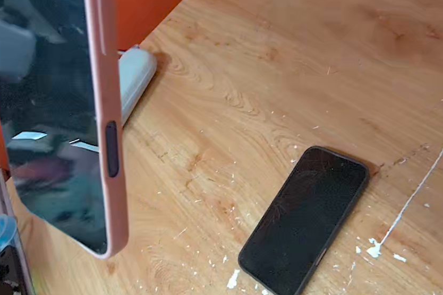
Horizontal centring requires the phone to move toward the left.
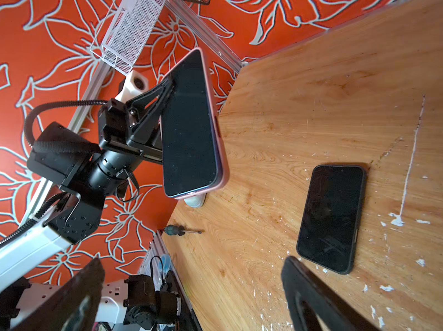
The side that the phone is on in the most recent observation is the right.
